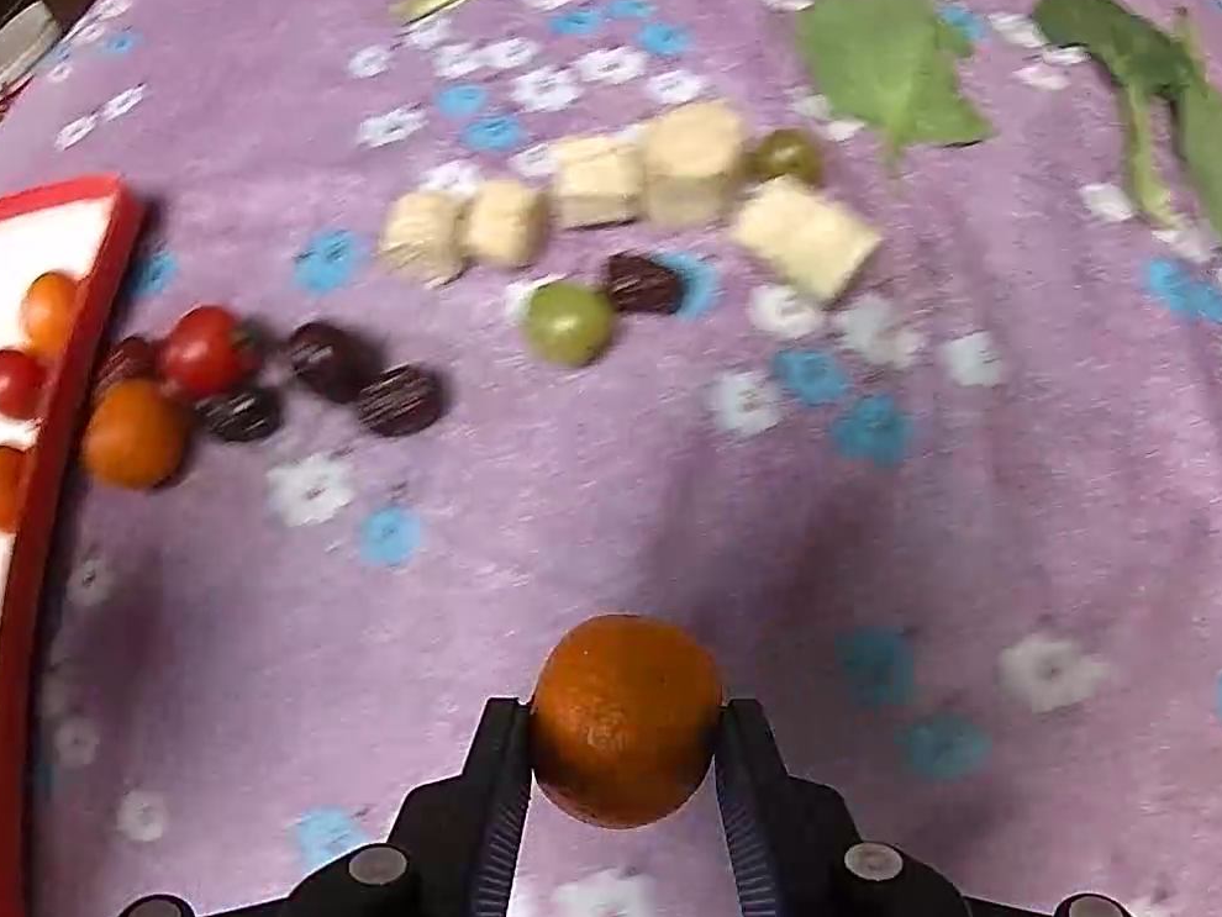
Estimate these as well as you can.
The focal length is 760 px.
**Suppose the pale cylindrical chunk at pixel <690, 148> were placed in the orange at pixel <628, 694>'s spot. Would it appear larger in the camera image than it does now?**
yes

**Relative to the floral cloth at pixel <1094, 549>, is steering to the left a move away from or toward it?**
away from

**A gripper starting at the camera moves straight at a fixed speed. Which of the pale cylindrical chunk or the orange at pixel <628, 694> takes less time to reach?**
the orange

